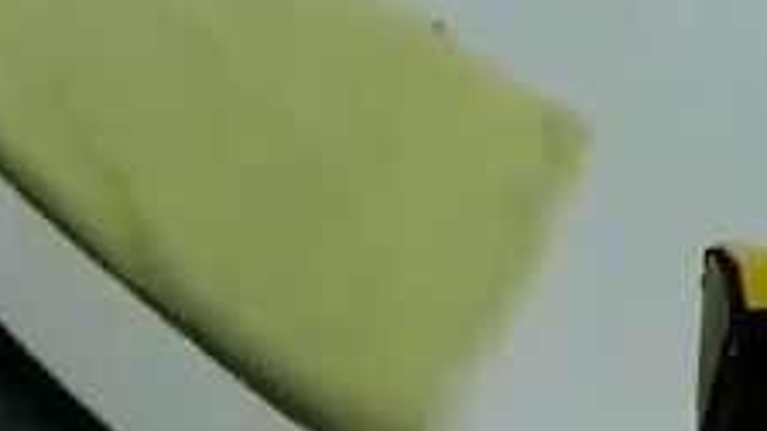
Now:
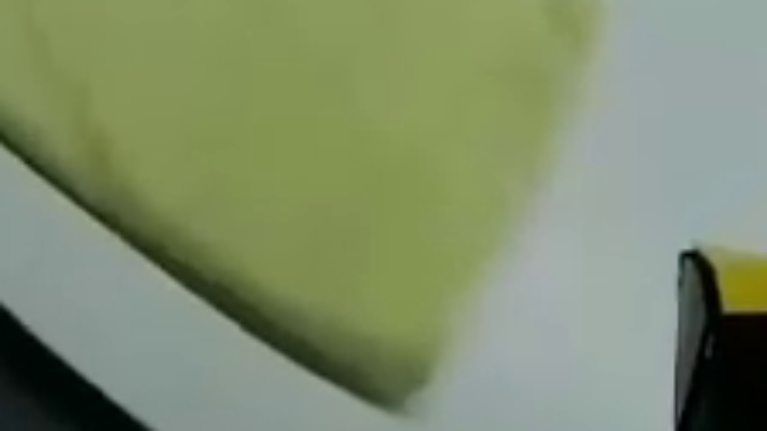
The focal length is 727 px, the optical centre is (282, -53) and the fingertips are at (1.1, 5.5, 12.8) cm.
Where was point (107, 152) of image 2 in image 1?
[143, 233]
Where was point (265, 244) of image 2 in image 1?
[282, 324]
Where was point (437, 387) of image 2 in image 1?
out of view
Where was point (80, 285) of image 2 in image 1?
[113, 349]
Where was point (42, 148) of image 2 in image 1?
[82, 224]
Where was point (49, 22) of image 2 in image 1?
[87, 105]
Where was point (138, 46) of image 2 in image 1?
[172, 136]
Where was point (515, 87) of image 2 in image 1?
[507, 200]
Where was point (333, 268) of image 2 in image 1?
[338, 345]
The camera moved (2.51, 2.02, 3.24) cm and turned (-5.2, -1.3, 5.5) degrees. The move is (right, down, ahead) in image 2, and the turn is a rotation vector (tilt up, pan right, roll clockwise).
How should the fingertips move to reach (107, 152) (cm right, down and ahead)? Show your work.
In image 1: (143, 233)
Lens distortion: noticeable, but triangulation still works here
Without the rotation = (143, 233) rotated by (5.2, 1.3, -5.5) degrees = (188, 169)
Shift in x = 188 − 107 = 81 px
Pixels from centre = 188 − 282 = -94 px
Depth = (focal length × move right − pixels from centre × move ahead) / shift = (727 × 2.51 − (-94) × 3.24) / 81 = (1824.77 − (-304.56)) / 81 = 2129.33 / 81 = 26.3 cm
Right of the camera ≈ -6.6 cm
Down from the camera ≈ 7.8 cm
From the fingertips = (right, down, depth) − fingertips = (-6.6, 7.8, 26.3) − (1.1, 5.5, 12.8) = (-7.7, 2.3, 13.5) cm
Is that point where the fingertips would close? no
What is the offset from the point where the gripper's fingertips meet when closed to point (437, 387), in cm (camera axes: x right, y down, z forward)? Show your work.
In image 1: out of view, so can't triangulate
Depth by eye ≈ 20.8 cm
Right of the camera ≈ 5.2 cm
Down from the camera ≈ 14.8 cm
From the fingertips = (right, down, depth) − fingertips = (5.2, 14.8, 20.8) − (1.1, 5.5, 12.8) = (4.1, 9.3, 8.0) cm
Is that point where the fingertips would close? no
